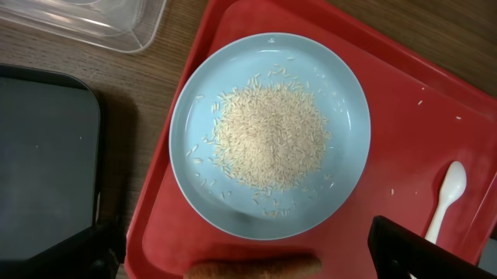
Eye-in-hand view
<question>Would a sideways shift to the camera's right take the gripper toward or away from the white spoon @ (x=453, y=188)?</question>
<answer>Toward</answer>
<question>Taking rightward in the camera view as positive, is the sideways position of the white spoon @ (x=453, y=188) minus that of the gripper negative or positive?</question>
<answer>Positive</answer>
